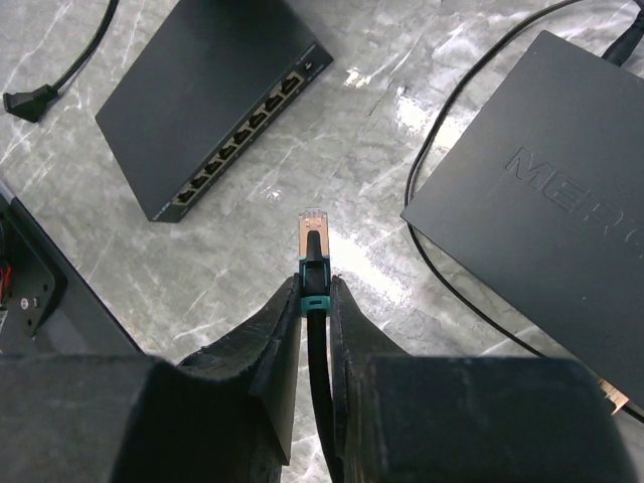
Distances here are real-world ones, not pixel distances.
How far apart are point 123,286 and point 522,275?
0.287 metres

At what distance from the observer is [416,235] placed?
0.211 m

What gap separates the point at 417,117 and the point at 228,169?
0.423 ft

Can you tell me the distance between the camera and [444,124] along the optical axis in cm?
20.6

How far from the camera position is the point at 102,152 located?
1.072ft

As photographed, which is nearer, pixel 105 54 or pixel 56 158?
pixel 105 54

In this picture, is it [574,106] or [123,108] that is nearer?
[574,106]

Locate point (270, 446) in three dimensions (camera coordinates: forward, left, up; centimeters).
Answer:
(7.8, 1.2, -4.1)

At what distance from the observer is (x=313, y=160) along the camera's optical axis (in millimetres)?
239

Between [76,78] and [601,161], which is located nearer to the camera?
[601,161]

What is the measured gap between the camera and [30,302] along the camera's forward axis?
35.1cm

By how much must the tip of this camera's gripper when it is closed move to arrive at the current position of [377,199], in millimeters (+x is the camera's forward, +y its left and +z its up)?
(72, -32, 41)

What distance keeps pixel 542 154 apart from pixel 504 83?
36 mm

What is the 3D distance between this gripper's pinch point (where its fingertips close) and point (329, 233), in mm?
88

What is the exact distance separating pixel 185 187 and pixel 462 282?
7.03 inches

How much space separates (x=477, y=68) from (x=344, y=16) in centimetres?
8.6

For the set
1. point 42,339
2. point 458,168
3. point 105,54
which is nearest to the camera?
point 458,168

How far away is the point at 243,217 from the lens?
26.2cm

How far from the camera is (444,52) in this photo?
0.678ft

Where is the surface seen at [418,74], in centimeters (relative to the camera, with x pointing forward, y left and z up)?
(21.2, -4.8, 8.8)

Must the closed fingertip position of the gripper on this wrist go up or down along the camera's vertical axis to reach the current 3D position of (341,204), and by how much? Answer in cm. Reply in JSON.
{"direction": "up", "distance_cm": 3.9}

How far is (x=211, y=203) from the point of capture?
27.4 centimetres

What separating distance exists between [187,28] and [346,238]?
17.0cm

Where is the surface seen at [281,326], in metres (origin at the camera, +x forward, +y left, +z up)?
(0.097, 0.012, -0.021)

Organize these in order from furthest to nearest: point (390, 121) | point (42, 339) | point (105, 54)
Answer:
1. point (42, 339)
2. point (105, 54)
3. point (390, 121)

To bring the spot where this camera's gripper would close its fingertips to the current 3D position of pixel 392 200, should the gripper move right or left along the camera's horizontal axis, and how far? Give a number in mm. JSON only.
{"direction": "right", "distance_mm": 40}

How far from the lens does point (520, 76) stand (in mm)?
168
